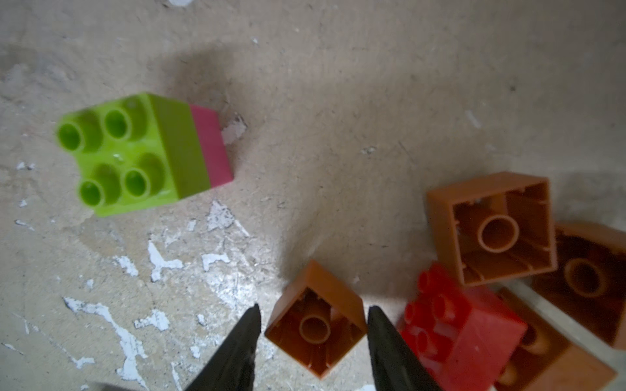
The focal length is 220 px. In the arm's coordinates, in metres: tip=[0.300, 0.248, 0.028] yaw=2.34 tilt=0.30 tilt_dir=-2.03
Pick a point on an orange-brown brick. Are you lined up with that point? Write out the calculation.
Orange-brown brick: pixel (315, 325)
Going straight down, the gripper lands at: (313, 319)
Error right in the image ~ 0.001 m
Error up in the image ~ -0.004 m
Image right, in the arm's axes = (cos(yaw), sin(yaw)) = (cos(2.34), sin(2.34)) = (-0.696, 0.718)
Image up, in the arm's axes = (-sin(yaw), cos(yaw)) = (-0.718, -0.696)
Move = error right * image right + error up * image up = 0.001 * (-0.696, 0.718) + (-0.004) * (-0.718, -0.696) = (0.002, 0.004) m
Goal = tip + move = (0.300, 0.248) + (0.002, 0.004) = (0.302, 0.252) m
Length of the move = sqrt(0.002**2 + 0.004**2) = 0.004 m
Lined up (within 0.02 m)? 0.004 < 0.02, so yes
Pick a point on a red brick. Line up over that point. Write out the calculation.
Red brick: pixel (460, 327)
Going straight down, the gripper lands at: (313, 319)
Error right in the image ~ 0.053 m
Error up in the image ~ 0.010 m, ignoring height (the point only appears below the landing spot because of the viewpoint)
Image right, in the arm's axes = (cos(yaw), sin(yaw)) = (cos(2.34), sin(2.34)) = (-0.696, 0.718)
Image up, in the arm's axes = (-sin(yaw), cos(yaw)) = (-0.718, -0.696)
Move = error right * image right + error up * image up = 0.053 * (-0.696, 0.718) + 0.010 * (-0.718, -0.696) = (-0.044, 0.031) m
Goal = tip + move = (0.300, 0.248) + (-0.044, 0.031) = (0.256, 0.279) m
Length of the move = sqrt((-0.044)**2 + 0.031**2) = 0.054 m
Lined up before the move (within 0.02 m)? 0.054 >= 0.02, so no
